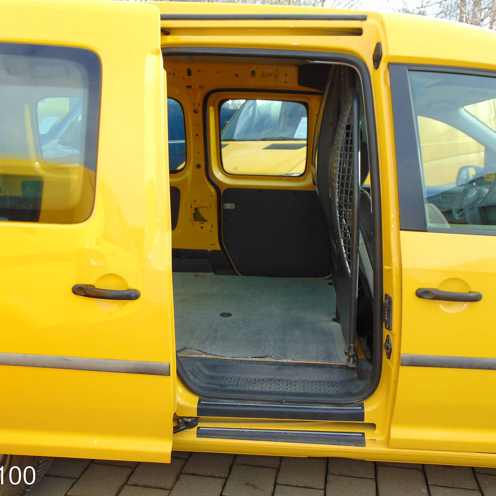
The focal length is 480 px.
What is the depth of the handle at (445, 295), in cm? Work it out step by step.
Opposite edges: (415, 293), (481, 298)
Real size ≈ 20.8 cm
Apparent size = √((481 - 415)² + (298 - 293)²) = 66 px
Depth = focal length · real size / apparent size = 480 · 20.8 / 66 = 151.3 cm
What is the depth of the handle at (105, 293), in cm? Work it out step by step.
Opposite edges: (71, 289), (139, 296)
Real size ≈ 20.6 cm
Apparent size = √((139 - 71)² + (296 - 289)²) = 68 px
Depth = focal length · real size / apparent size = 480 · 20.6 / 68 = 145.4 cm
